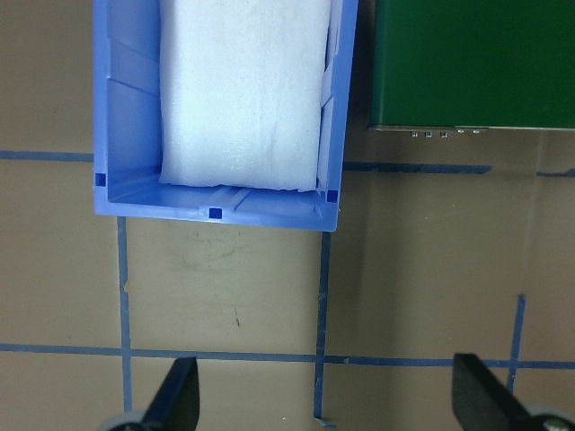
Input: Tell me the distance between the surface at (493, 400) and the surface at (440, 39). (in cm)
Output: Roughly 35.3 cm
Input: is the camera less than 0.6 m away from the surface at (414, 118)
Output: Yes
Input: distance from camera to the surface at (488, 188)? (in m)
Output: Roughly 0.478 m
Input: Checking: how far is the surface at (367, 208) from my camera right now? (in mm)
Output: Roughly 483 mm
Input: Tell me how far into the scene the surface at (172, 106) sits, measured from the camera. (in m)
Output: Roughly 0.431 m
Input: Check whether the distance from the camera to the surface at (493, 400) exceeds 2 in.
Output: Yes
